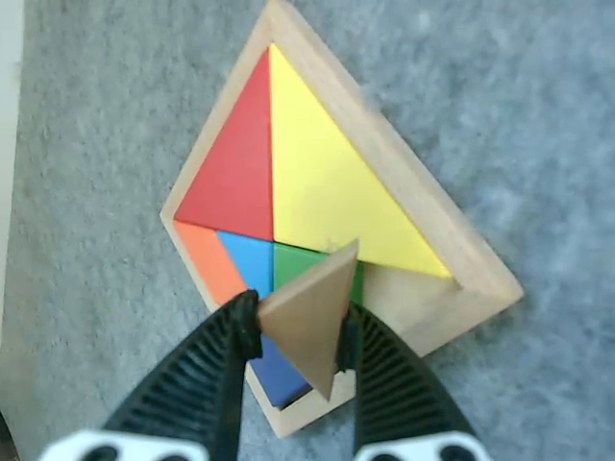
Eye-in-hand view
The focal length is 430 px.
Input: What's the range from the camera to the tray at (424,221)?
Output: I'd estimate 0.120 meters.
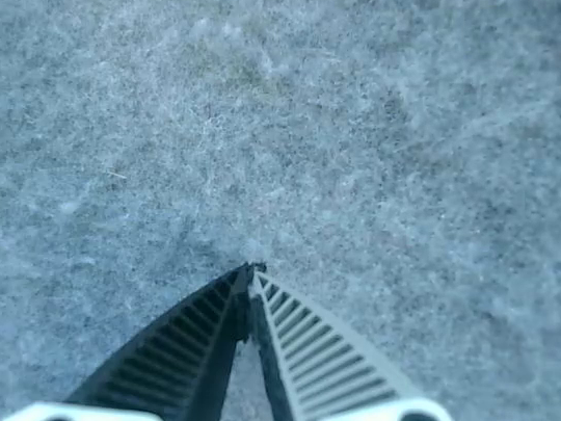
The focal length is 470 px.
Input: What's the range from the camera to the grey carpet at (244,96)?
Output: I'd estimate 0.137 meters.
